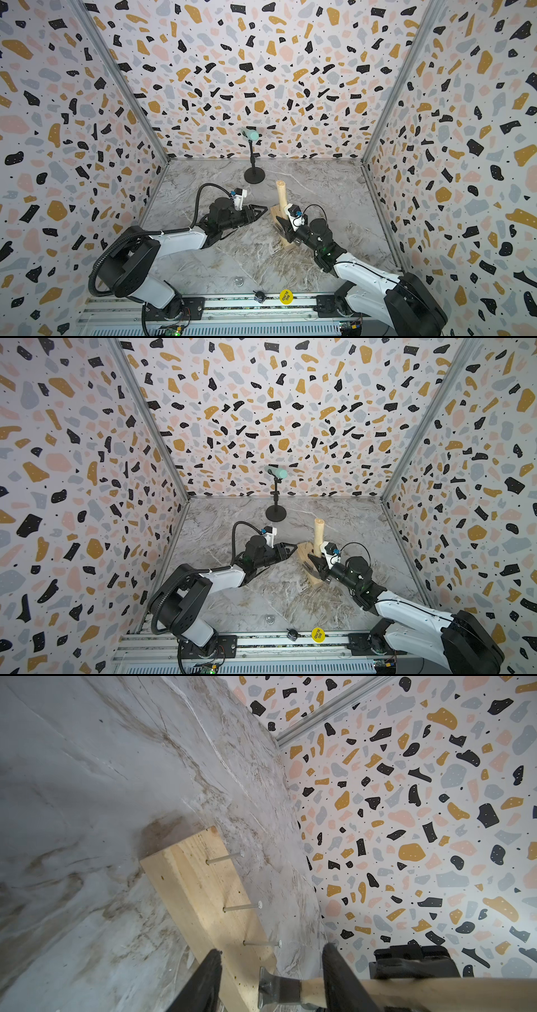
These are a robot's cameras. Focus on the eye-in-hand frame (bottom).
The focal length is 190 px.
**Question:** Compute the lateral displacement of the loose-looking wood block near x=198, y=886 from the center of the fingertips.
**Answer:** Left by 66 millimetres.

**Question:** how far do I still have to push forward to be even with the loose-looking wood block near x=198, y=886
**Answer:** ~87 millimetres.

